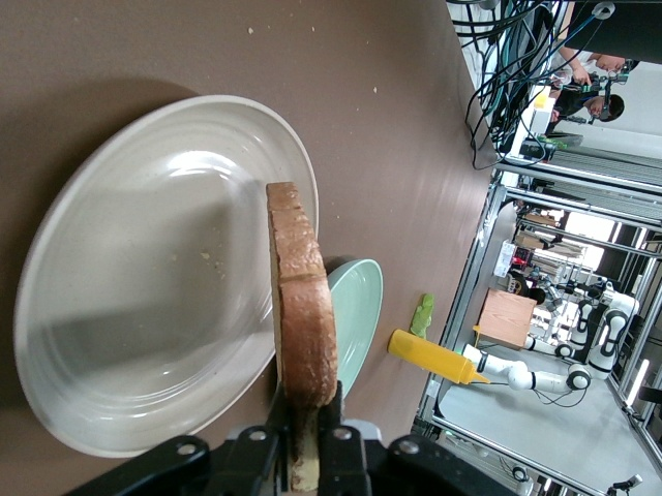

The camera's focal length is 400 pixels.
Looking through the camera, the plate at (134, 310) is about 8.1 inches away.
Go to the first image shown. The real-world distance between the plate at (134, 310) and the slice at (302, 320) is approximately 4.9 inches.
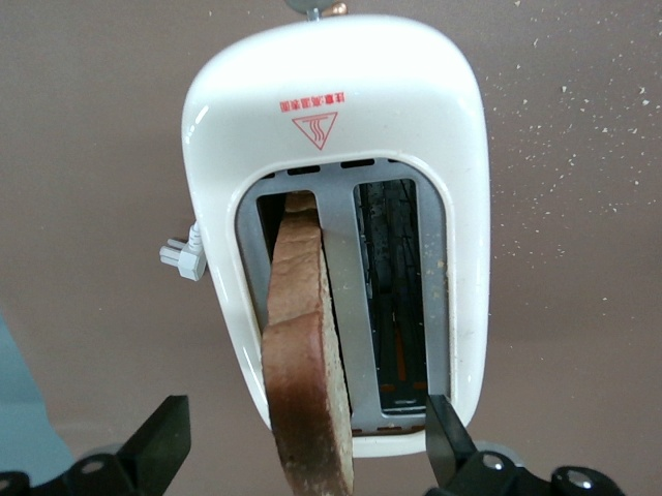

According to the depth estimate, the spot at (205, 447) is 18.4 inches from the camera.
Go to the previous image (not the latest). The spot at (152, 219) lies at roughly 7.8 inches from the camera.
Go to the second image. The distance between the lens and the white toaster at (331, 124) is 5.8 inches.
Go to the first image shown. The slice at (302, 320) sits 4.9 inches from the camera.
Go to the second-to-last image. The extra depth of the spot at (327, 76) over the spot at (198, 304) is 2.3 inches.
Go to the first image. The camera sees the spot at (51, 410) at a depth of 6.6 inches.
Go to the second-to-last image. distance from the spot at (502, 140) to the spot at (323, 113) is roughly 39.3 inches
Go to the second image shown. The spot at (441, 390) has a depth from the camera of 7.8 inches.
